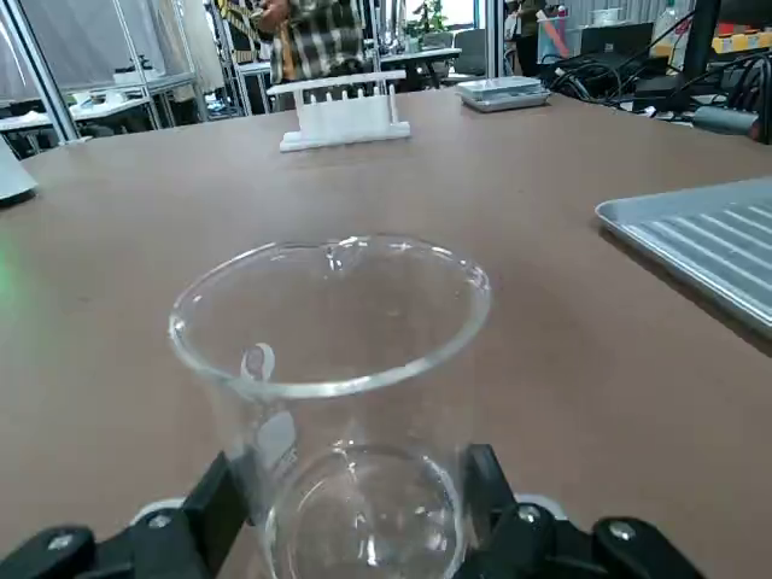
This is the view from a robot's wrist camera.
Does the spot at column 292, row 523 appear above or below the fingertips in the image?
below

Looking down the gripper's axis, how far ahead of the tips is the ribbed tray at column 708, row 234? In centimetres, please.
about 19.0 centimetres

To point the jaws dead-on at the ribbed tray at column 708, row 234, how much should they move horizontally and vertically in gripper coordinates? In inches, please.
9.4 inches to the right, 2.9 inches up

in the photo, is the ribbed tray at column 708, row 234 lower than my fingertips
no

